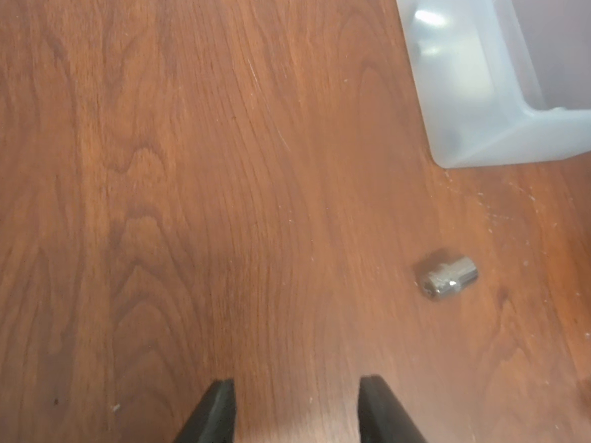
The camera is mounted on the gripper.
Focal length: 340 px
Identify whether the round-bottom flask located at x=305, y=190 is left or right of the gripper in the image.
not in this picture
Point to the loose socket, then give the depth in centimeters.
x=449, y=277, 17.1 centimetres
